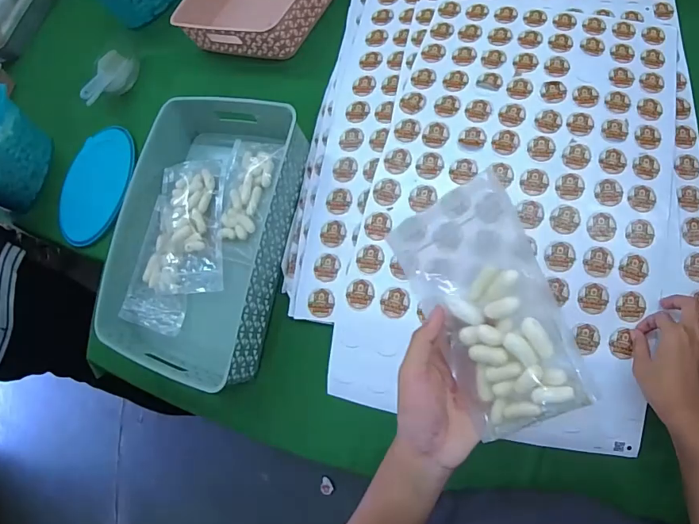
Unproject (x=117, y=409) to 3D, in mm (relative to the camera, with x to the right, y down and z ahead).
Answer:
(-838, 496, 1495)

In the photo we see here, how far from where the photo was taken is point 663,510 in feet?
1.09

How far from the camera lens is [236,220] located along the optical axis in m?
0.58

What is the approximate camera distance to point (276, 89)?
0.64m

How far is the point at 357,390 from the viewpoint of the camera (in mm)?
498

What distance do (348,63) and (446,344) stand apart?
0.42 metres

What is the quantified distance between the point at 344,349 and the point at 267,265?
12.0 cm

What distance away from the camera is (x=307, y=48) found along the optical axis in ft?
2.10

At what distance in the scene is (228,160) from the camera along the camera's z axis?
60.8 cm

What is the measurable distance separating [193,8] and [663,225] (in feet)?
2.43

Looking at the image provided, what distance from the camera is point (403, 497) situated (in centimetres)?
31.1

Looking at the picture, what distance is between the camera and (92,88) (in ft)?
2.40

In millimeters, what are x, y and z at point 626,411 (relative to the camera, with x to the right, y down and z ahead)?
(247, 148, 386)

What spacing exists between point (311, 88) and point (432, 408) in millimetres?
457

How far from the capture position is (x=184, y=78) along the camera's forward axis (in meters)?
0.74

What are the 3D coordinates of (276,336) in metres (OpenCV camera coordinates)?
(-0.085, 0.083, 0.544)
